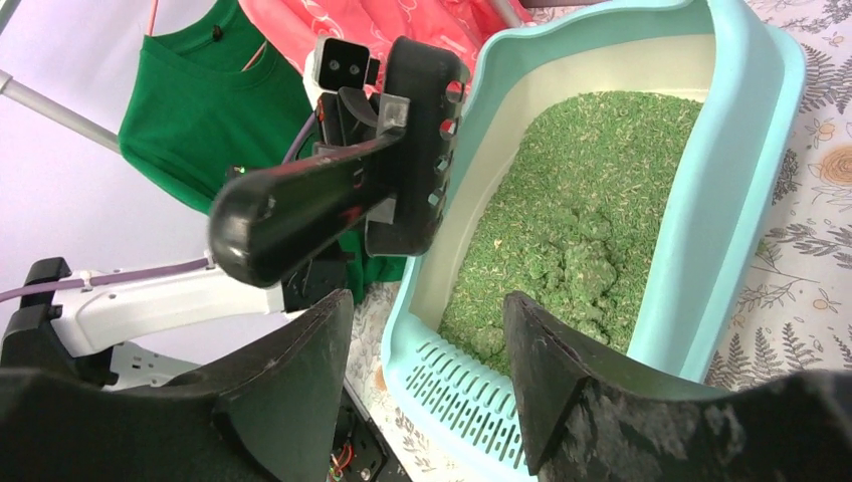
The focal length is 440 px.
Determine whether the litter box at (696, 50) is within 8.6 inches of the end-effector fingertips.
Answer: Nope
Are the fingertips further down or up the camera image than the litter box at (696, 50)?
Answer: Down
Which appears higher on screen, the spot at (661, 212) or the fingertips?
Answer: The spot at (661, 212)
